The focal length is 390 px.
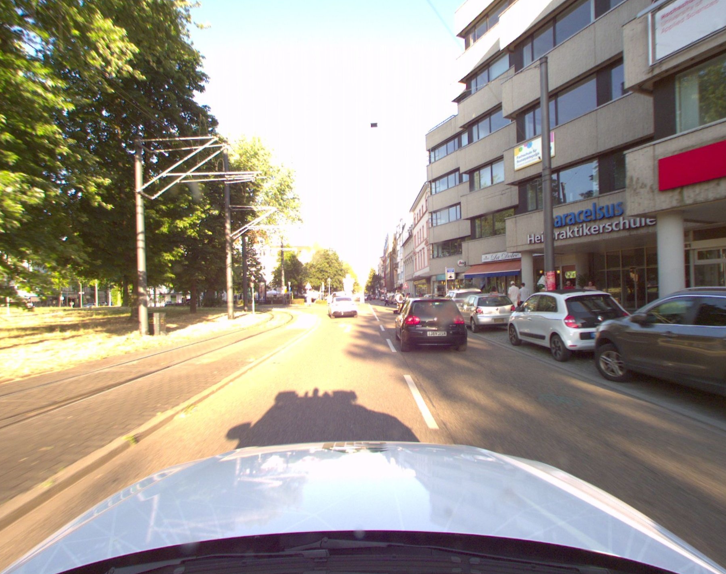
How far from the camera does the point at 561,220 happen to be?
19.7 meters

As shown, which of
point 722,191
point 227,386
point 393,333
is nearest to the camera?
point 227,386

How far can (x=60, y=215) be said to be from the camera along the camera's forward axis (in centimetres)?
1124

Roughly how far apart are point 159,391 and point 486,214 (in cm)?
2985

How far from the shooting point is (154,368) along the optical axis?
831cm

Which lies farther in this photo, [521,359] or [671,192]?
[671,192]

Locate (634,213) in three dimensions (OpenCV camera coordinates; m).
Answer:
(8.22, -2.21, 12.24)

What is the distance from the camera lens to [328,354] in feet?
33.5

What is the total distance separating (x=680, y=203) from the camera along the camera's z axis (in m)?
11.2

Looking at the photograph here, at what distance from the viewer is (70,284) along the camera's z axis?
36.8 feet

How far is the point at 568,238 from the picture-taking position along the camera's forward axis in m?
19.5

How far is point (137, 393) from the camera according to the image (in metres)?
6.03

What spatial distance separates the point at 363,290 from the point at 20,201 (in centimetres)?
4932

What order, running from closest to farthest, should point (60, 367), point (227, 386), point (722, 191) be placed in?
point (227, 386)
point (60, 367)
point (722, 191)

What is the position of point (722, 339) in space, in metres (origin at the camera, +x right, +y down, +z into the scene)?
(4.22, 0.61, 4.75)

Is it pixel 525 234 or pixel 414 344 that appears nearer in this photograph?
pixel 414 344

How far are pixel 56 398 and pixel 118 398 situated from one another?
3.38ft

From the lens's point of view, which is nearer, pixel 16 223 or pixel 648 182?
pixel 16 223

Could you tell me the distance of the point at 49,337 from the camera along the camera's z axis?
491 inches

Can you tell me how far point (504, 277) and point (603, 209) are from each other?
1353 cm

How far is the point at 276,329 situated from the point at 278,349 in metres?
7.04

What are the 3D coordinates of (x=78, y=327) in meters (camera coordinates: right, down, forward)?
(-12.51, 1.74, 16.65)

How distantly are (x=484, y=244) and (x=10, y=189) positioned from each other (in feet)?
95.7
